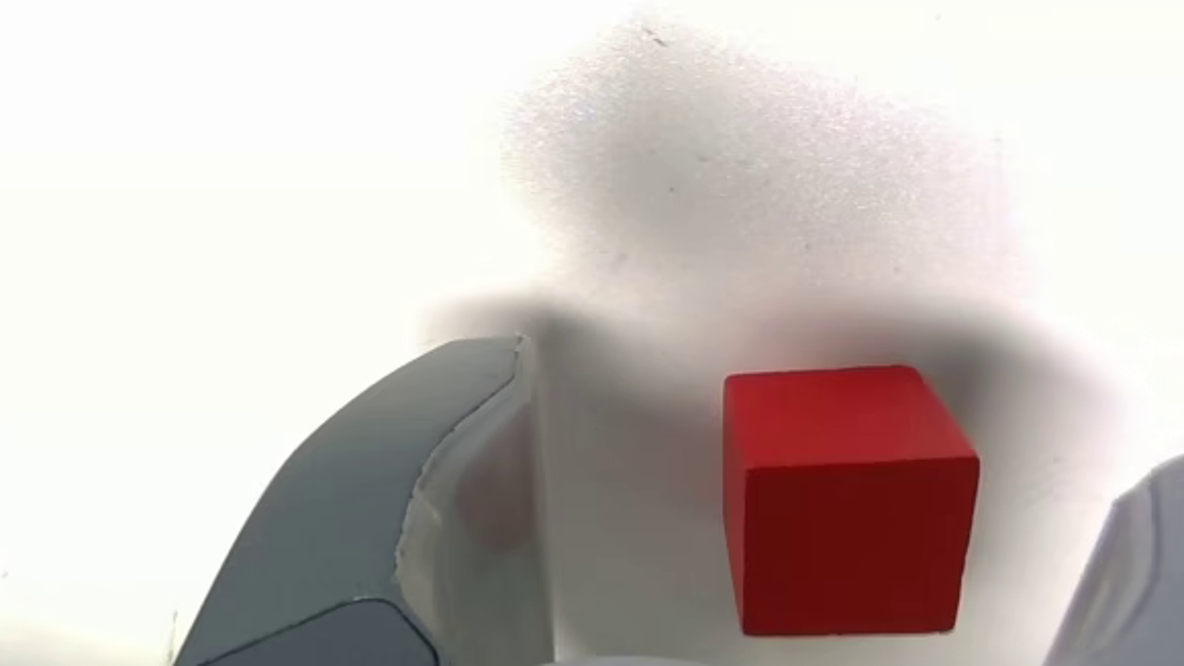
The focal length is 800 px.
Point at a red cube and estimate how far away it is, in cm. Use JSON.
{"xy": [850, 466], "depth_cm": 13.8}
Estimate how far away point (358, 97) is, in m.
0.16
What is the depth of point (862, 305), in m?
0.16
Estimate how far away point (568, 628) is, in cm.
21.3
